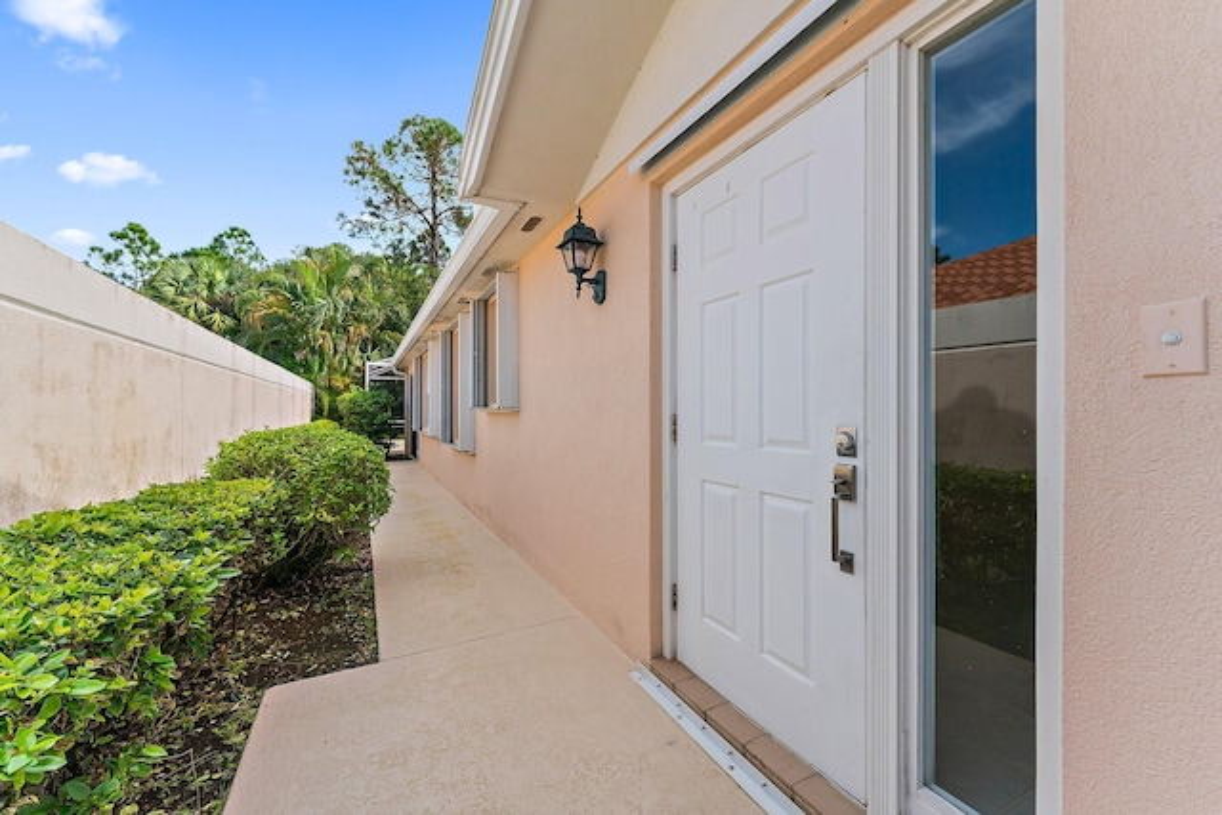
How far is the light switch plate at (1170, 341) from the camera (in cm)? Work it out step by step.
Endpoints: (1173, 301), (1173, 376)
Actual span ≈ 13.8 cm
Span in the image = 376 - 301 = 75 px
Focal length ≈ 520 px
Depth = focal length × actual span / span in the image = 520 × 13.8 / 75 = 95.7 cm
